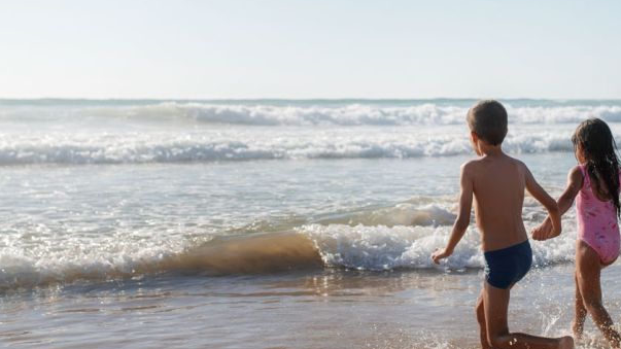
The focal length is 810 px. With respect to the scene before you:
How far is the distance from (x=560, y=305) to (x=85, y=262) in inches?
164

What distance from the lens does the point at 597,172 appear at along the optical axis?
15.4 ft

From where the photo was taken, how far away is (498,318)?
4.27m

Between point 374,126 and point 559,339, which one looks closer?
point 559,339

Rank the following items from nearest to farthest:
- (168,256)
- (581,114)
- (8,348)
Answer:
(8,348)
(168,256)
(581,114)

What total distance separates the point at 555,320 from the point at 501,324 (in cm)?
150

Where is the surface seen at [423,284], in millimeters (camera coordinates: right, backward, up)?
(1006, -7224, -979)

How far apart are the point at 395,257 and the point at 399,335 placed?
8.40ft

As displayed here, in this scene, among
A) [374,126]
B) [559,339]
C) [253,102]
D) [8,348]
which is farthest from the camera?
[253,102]

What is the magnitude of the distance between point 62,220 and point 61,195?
2557 millimetres

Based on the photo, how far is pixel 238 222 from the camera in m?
9.59

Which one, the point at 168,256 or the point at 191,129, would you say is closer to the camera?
the point at 168,256

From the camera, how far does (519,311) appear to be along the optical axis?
620 cm

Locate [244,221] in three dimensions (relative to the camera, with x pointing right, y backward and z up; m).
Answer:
(-0.78, -9.65, -0.56)

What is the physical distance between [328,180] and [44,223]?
246 inches

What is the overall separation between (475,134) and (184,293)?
136 inches

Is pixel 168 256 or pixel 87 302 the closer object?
pixel 87 302

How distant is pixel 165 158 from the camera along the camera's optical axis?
1911cm

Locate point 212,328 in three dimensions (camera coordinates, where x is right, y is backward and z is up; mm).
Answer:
(-686, -5670, -1083)

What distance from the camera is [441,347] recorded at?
513 centimetres

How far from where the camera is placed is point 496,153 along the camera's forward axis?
4.22 metres

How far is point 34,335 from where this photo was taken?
5.55 metres

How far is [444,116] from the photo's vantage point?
38783mm
